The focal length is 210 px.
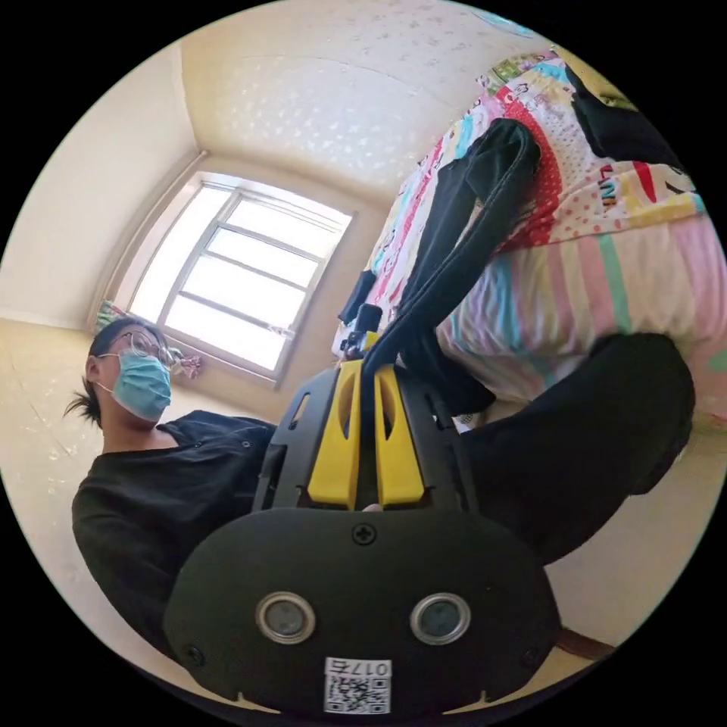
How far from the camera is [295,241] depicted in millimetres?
2365

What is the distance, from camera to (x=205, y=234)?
1947mm

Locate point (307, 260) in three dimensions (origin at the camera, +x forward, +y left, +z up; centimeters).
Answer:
(242.4, 71.0, 140.7)

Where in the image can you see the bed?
(598, 280)

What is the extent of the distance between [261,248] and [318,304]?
1.126 meters

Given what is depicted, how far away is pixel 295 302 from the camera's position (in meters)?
2.395

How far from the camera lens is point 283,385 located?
7.280 feet

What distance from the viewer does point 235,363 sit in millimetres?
2177

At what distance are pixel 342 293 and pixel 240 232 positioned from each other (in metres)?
1.646

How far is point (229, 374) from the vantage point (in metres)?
2.028

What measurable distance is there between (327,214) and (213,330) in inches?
81.40

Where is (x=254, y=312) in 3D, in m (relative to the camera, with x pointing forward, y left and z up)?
(2.251, 1.296, 0.691)

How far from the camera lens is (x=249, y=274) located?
2.204 m

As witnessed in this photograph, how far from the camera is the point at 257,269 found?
2.216 m

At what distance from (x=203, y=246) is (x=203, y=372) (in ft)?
5.359
